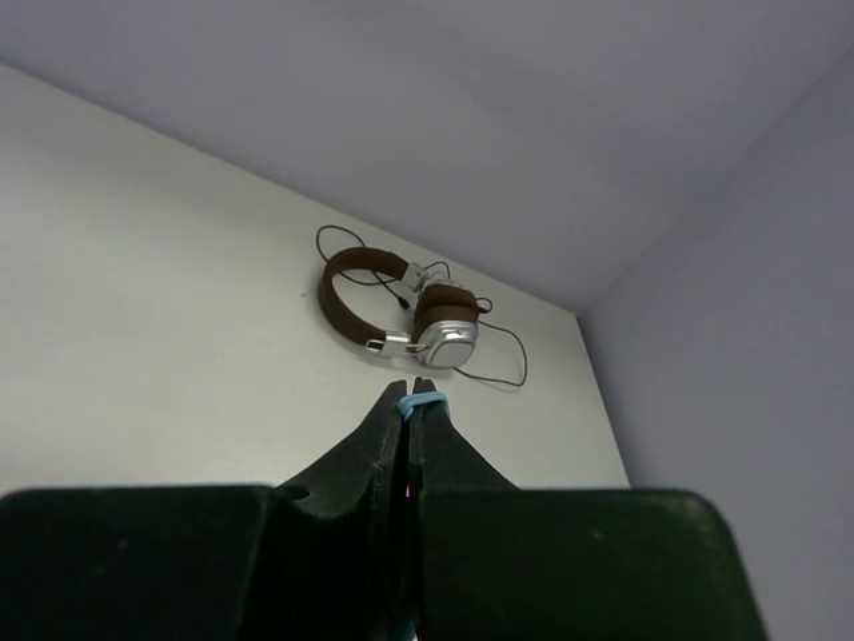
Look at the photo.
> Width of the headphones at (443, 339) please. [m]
0.187 metres
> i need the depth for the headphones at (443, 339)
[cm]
58.0 centimetres
